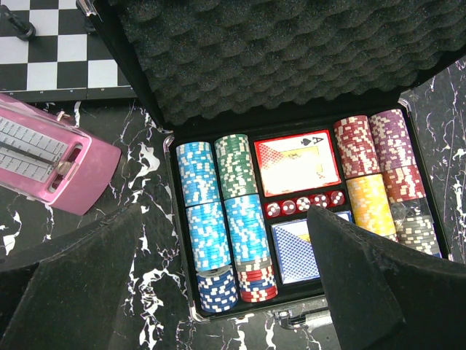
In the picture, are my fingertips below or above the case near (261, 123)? below
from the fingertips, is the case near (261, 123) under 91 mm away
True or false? false
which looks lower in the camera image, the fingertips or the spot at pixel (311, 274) the spot at pixel (311, 274)
